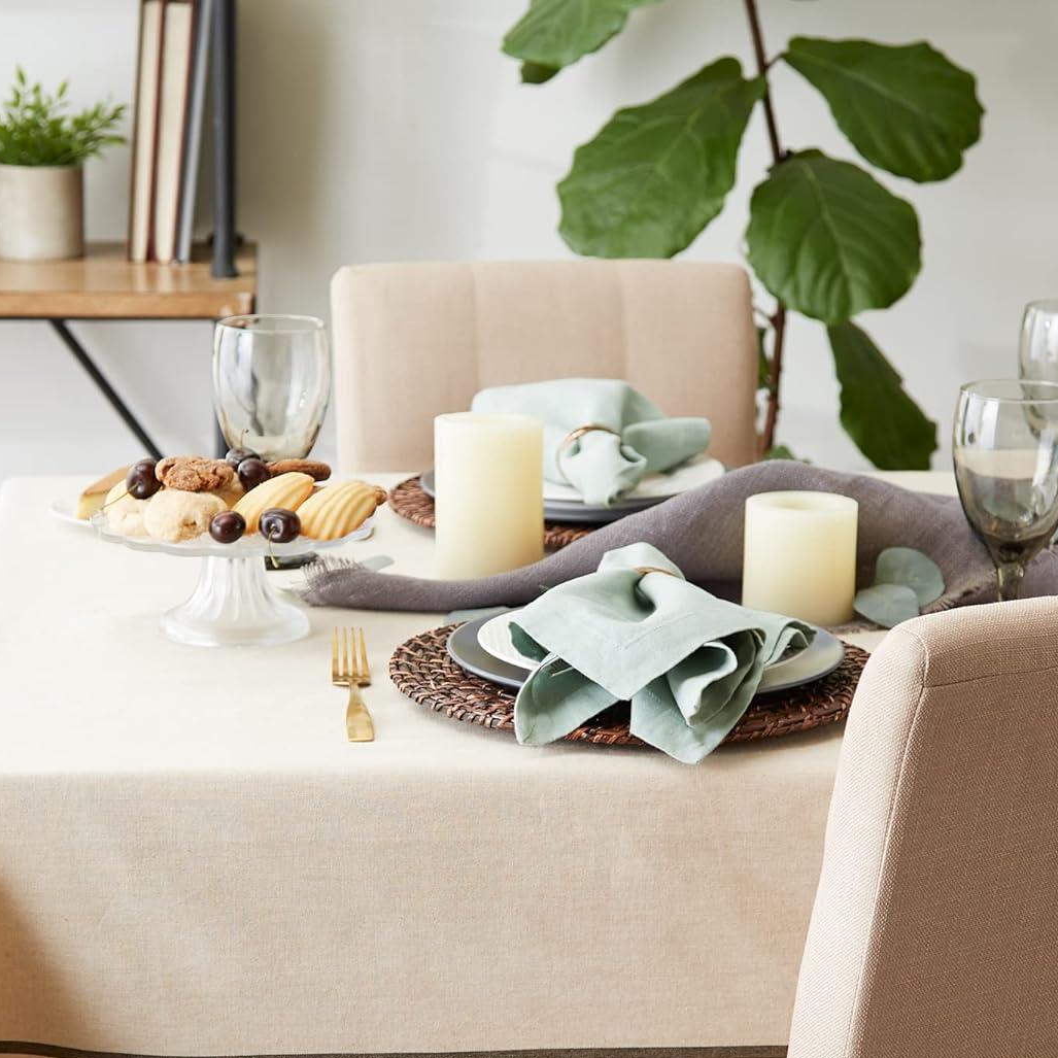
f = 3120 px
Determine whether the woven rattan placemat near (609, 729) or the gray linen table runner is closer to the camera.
woven rattan placemat
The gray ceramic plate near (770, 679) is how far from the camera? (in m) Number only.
2.51
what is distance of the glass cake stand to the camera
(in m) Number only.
2.73
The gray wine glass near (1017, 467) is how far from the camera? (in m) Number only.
2.65
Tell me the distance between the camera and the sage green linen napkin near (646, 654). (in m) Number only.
2.44
